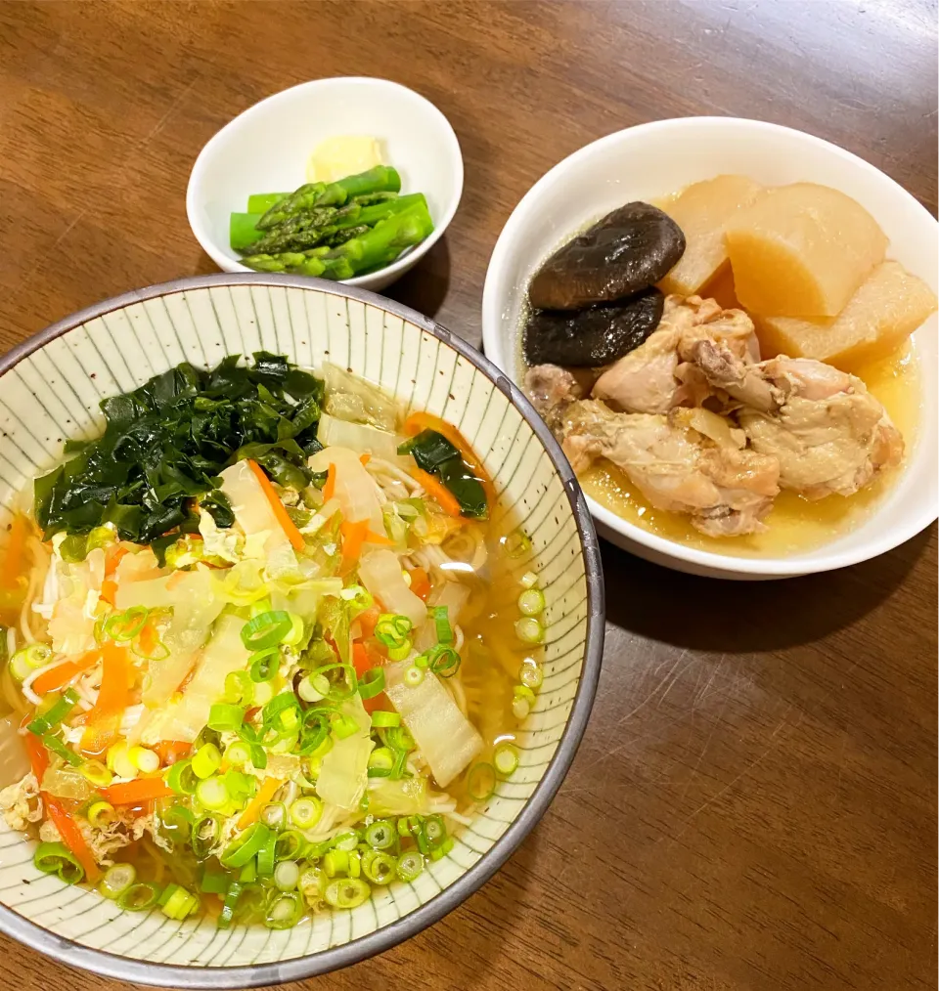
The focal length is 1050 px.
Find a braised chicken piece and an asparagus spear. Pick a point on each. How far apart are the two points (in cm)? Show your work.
Braised chicken piece: pixel (664, 453), depth ≈ 36.0 cm
Asparagus spear: pixel (310, 228), depth ≈ 39.6 cm
Difference across the image ≈ 15.4 cm
Depth difference = 39.6 - 36.0 = 3.6 cm
Total distance = √(difference across the image² + depth difference²) = √(15.4² + 3.6²) = 15.8 cm
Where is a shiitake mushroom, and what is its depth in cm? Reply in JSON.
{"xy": [609, 260], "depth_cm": 36.9}
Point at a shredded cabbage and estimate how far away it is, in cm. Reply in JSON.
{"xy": [433, 722], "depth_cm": 30.0}
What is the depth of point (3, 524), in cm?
31.7
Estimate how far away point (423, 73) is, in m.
0.44
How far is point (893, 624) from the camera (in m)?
0.36
